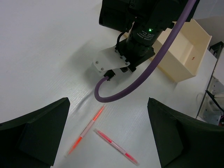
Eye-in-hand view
Forward gap along the tool axis between gripper tips and the pens at pixel <86, 131>?
=> 4.6 centimetres
How far do I shift left or right to line up with the tray at pixel <182, 66>?
=> right 21.3 centimetres
Could you estimate how far the tray at pixel <182, 66> is from the camera?
=> 40.5 centimetres
Lateral shift needed to align the end effector with the pens at pixel <86, 131>?
=> left 6.0 centimetres
